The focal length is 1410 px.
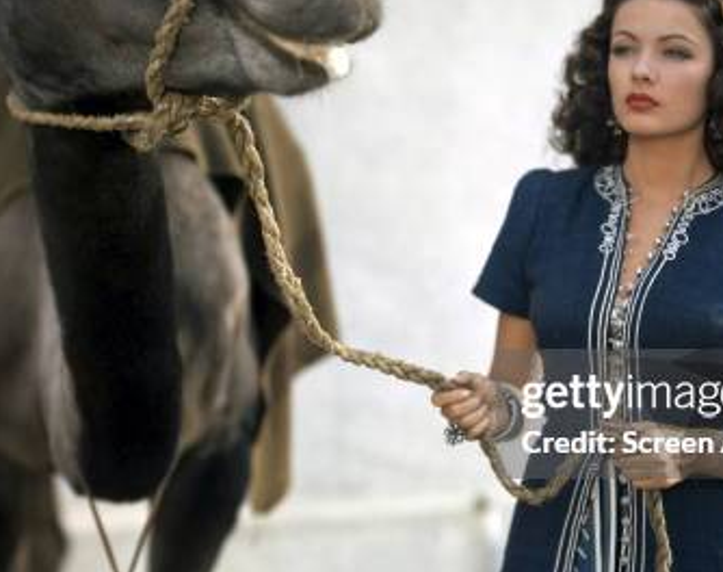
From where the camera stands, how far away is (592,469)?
1386mm

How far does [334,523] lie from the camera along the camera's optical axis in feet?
11.0

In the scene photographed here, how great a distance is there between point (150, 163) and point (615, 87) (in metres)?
0.49

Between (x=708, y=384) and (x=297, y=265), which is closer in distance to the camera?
(x=708, y=384)

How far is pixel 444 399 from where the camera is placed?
1.31m

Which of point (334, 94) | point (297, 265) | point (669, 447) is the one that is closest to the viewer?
point (669, 447)

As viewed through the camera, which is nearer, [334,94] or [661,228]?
[661,228]

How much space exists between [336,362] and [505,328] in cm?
188

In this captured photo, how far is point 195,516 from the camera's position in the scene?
213 centimetres

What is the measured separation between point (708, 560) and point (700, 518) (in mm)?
39

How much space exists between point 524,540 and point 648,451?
211mm

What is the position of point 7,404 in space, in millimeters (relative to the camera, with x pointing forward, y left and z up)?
(2258, 564, -188)

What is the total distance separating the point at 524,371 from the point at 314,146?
1878 mm

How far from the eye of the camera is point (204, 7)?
1319mm

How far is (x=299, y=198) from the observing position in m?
2.56

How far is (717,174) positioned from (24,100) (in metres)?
0.73

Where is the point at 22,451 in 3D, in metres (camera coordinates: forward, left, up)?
(2.25, 0.54, -0.26)

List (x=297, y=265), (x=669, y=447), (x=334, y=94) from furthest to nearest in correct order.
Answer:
(x=334, y=94) → (x=297, y=265) → (x=669, y=447)

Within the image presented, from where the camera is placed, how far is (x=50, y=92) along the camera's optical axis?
147cm

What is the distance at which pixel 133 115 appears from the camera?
139 centimetres

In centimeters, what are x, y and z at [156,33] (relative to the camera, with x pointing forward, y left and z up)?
(134, 20, 24)

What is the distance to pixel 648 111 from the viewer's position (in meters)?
1.36

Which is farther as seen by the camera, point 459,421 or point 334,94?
point 334,94
